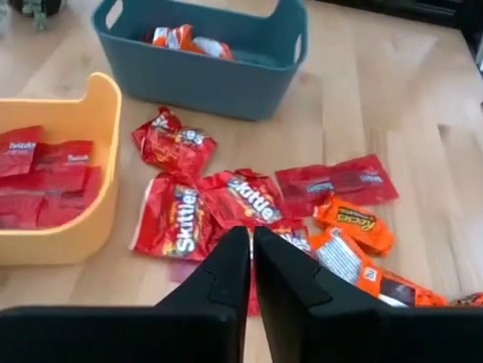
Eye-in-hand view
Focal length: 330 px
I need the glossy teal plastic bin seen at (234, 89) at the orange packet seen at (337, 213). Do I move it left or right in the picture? right
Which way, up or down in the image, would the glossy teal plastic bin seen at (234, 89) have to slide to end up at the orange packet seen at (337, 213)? down
